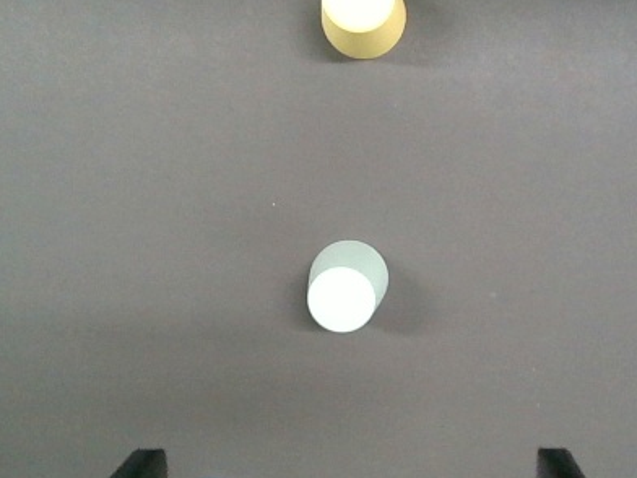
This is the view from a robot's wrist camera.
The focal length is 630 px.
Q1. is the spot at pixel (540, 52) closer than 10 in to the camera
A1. no

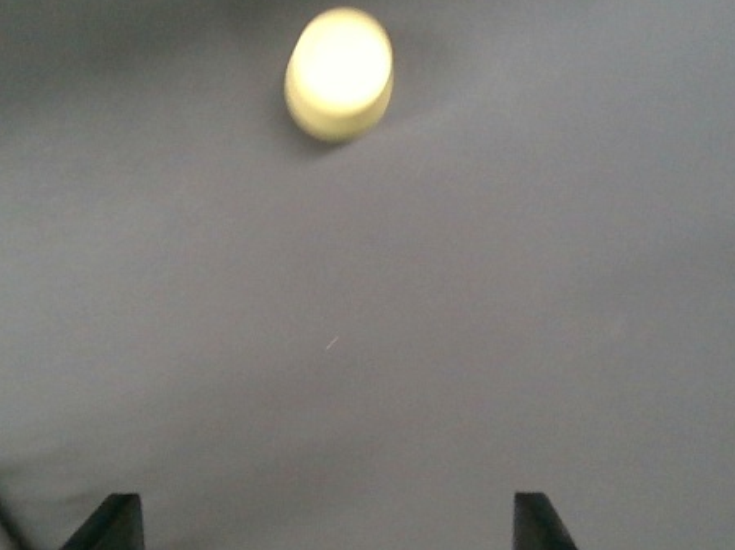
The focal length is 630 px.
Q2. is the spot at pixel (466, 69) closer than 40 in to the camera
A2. yes

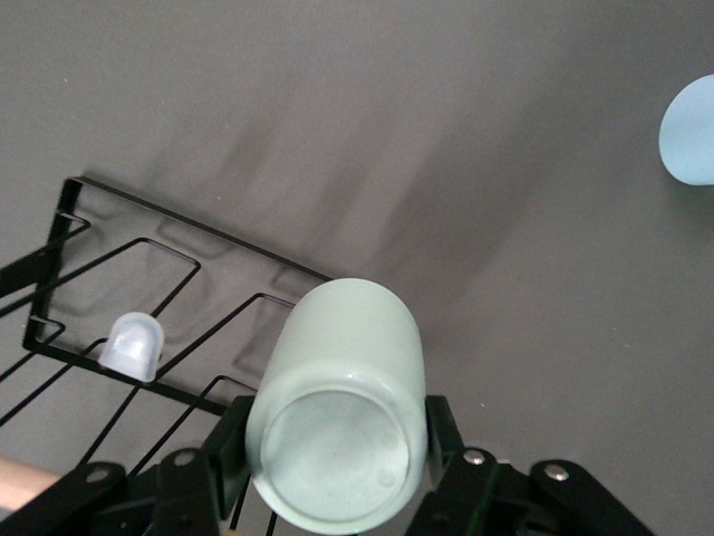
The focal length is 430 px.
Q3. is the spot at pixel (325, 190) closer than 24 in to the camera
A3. yes

